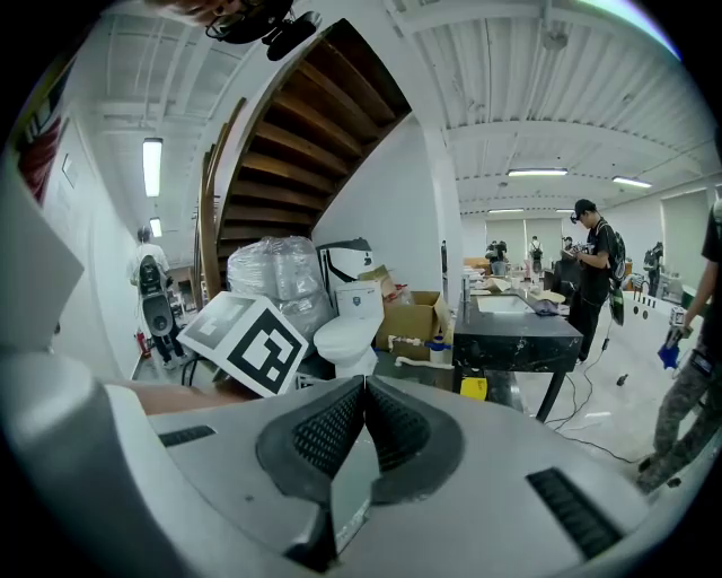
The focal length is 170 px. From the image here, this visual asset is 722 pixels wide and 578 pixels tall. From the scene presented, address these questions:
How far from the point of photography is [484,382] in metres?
0.859

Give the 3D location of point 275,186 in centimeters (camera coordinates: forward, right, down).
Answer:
(159.9, -94.4, -112.5)

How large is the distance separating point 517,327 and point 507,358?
14.3cm

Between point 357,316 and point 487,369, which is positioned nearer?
point 487,369

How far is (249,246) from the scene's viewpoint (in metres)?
1.054

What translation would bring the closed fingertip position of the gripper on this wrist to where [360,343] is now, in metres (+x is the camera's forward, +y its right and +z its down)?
(0.955, -0.001, 0.298)

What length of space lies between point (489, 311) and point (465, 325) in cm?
26.9

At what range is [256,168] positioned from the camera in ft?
3.969

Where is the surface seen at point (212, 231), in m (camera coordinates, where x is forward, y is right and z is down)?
(1.493, -1.663, -0.637)

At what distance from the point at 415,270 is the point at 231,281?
1799 mm

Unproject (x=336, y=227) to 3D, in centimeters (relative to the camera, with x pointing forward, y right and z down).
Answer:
(223.2, -33.9, -83.8)

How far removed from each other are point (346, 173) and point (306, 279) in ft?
5.265

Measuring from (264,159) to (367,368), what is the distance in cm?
205.8

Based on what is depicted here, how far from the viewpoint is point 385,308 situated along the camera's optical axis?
1.582m

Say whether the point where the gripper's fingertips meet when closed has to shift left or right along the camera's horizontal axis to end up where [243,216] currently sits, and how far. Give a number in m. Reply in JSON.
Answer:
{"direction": "left", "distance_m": 1.253}

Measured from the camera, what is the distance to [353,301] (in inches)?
55.63

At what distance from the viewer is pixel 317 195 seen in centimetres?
212.4

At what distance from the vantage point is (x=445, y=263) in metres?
2.526

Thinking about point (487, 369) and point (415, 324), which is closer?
point (487, 369)

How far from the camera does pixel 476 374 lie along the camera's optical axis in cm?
100.7

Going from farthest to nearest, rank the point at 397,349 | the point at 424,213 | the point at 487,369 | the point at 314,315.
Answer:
the point at 424,213 → the point at 397,349 → the point at 314,315 → the point at 487,369

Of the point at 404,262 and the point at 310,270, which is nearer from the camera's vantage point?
the point at 310,270

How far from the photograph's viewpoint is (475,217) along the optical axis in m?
5.435

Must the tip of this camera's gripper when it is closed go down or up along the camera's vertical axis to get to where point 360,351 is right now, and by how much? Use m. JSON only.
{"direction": "down", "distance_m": 0.349}

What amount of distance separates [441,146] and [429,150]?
0.795 metres

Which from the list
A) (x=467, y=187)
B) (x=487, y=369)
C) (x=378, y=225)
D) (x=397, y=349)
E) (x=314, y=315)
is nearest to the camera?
(x=487, y=369)

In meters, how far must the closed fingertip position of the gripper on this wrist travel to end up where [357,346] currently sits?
0.984
